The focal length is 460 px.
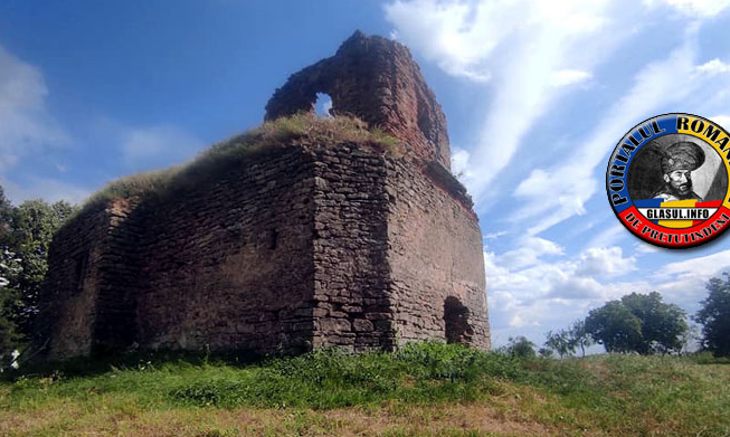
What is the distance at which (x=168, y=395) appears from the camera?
642 cm

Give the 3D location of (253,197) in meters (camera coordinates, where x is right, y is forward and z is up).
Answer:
(-2.33, 9.50, 0.45)

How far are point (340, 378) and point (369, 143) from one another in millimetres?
4833

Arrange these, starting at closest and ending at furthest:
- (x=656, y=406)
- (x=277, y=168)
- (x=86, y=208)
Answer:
(x=656, y=406) → (x=277, y=168) → (x=86, y=208)

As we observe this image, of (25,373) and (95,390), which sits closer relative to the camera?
(95,390)

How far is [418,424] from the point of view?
5.11 m

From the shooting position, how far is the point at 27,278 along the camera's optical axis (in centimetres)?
1560

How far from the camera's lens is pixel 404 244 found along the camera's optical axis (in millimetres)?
9122

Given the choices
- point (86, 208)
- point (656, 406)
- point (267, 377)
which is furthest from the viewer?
point (86, 208)

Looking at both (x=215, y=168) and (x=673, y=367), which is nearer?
(x=673, y=367)

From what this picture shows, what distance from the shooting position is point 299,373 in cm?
691

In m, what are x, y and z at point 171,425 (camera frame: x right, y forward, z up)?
(-2.12, 5.07, -2.26)

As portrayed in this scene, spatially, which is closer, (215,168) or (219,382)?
(219,382)

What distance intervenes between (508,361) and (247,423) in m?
4.65

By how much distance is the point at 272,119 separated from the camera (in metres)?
13.4

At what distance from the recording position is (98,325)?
10066 mm

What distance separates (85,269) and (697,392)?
40.7 ft

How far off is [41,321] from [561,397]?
1305 cm

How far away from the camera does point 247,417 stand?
5387 mm

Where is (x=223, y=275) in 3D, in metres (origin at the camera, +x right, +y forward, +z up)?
(-2.92, 9.43, -1.16)

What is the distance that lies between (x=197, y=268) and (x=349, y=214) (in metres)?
3.74

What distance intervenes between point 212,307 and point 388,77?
22.7 feet

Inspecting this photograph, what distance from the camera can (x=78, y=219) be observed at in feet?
40.3
